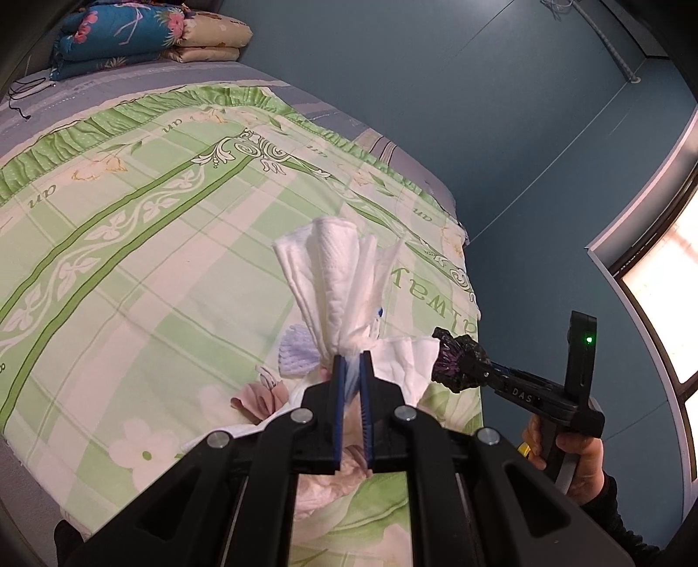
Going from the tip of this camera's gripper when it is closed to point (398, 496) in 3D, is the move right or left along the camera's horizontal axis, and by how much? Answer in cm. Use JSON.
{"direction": "right", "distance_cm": 5.9}

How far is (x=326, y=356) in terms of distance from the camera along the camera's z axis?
0.378 feet

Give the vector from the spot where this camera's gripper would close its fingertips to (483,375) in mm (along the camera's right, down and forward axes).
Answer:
(144, 50, 125)

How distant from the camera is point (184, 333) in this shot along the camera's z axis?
9.75 inches

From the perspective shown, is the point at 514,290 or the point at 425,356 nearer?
the point at 425,356

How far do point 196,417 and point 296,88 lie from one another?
68.67 inches

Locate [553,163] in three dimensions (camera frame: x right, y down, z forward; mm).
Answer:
(1259, -821, 1137)

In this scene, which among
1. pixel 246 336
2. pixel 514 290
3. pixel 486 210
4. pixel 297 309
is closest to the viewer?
pixel 246 336

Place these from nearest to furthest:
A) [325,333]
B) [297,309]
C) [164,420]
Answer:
1. [325,333]
2. [164,420]
3. [297,309]

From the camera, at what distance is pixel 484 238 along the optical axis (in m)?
1.542

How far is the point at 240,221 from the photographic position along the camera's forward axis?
1.288 feet

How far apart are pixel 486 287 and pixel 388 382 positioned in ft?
4.385

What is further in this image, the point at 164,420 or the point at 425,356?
the point at 164,420

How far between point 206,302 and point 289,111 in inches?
31.53

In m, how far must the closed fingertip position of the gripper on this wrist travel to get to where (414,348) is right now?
0.034

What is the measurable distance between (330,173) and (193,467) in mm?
681

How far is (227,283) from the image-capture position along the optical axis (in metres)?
0.316

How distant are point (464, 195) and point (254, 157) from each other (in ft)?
4.603

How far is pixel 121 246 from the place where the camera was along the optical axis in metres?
0.246

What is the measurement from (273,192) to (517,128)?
1524 mm

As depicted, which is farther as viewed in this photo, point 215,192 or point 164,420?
point 215,192

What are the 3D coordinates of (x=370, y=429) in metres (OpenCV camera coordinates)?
(0.006, 0.040, 0.074)

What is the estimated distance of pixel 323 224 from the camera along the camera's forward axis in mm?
129

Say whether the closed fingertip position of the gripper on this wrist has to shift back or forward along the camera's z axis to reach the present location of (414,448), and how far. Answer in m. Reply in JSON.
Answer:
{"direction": "back", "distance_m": 0.068}

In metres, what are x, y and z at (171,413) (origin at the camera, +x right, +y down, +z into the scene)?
(-0.166, 0.109, 0.193)

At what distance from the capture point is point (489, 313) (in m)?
1.114

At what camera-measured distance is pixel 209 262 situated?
0.319 metres
